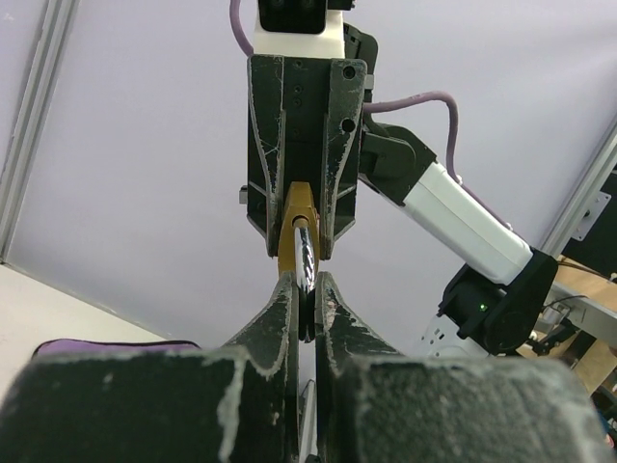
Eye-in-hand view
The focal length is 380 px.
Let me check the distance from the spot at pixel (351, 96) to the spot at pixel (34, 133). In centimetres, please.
About 79.1 centimeters.
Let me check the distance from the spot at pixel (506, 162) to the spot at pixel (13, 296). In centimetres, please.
About 93.6 centimeters.
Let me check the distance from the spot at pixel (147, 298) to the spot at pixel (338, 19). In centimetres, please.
About 73.7 centimeters.
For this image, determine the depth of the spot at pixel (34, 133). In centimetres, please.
About 74.1 centimeters.
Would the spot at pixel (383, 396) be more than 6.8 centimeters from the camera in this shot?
No.
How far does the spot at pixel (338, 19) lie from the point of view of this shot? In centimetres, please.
About 23.7 centimeters.
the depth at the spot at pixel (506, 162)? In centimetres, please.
About 70.9 centimeters.
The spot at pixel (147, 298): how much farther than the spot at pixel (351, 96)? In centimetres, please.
About 59.1 centimeters.
